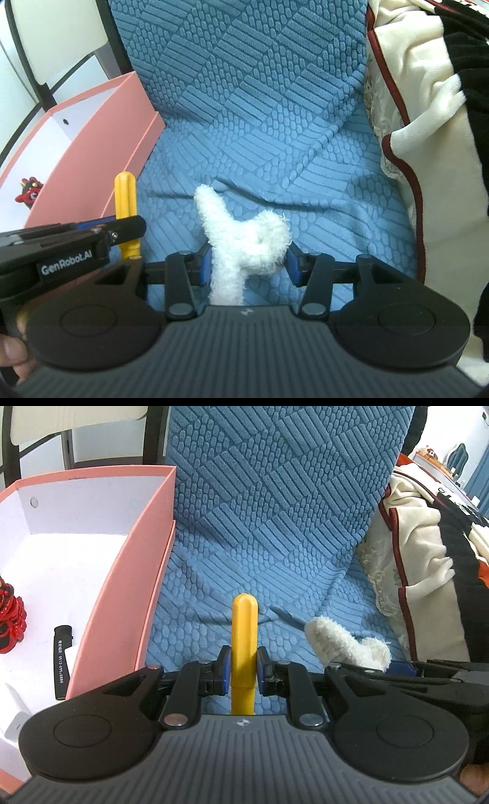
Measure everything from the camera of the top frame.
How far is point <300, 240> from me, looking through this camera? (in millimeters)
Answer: I'd estimate 212 millimeters.
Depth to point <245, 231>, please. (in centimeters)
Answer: Around 13.1 centimeters.
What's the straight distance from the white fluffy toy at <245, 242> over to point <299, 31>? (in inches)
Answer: approx 10.5 inches
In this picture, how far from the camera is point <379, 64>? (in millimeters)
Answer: I'd estimate 191 millimeters.
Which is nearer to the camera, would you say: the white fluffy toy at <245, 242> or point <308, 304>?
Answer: It looks like point <308, 304> is nearer.
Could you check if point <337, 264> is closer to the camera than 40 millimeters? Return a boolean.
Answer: False
